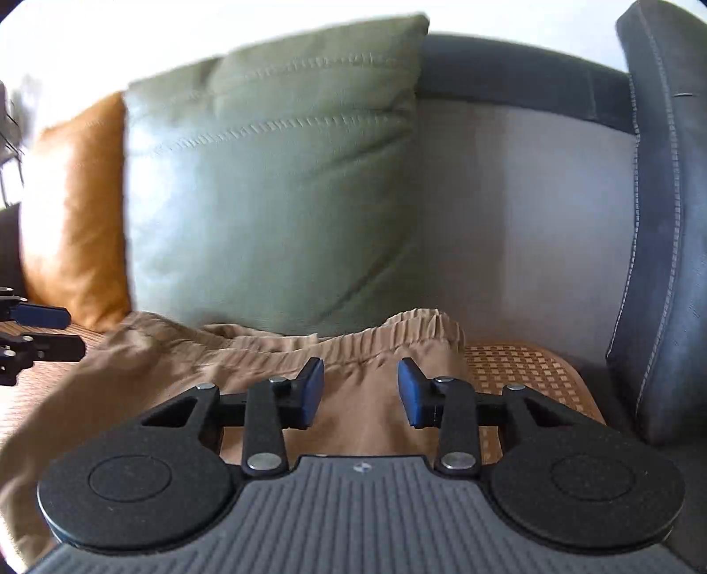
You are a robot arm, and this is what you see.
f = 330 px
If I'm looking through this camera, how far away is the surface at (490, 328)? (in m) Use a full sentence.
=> The surface at (490, 328) has a depth from the camera of 0.43 metres.
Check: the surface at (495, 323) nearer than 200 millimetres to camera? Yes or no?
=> No.
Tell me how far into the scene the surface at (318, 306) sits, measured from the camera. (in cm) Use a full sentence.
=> Measured from the camera, the surface at (318, 306) is 31 centimetres away.
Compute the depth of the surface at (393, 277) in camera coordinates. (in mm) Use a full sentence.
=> Measured from the camera, the surface at (393, 277) is 320 millimetres away.
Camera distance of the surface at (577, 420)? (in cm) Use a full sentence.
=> The camera sees the surface at (577, 420) at a depth of 6 centimetres.
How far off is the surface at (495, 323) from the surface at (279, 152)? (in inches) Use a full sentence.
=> The surface at (279, 152) and the surface at (495, 323) are 13 inches apart.
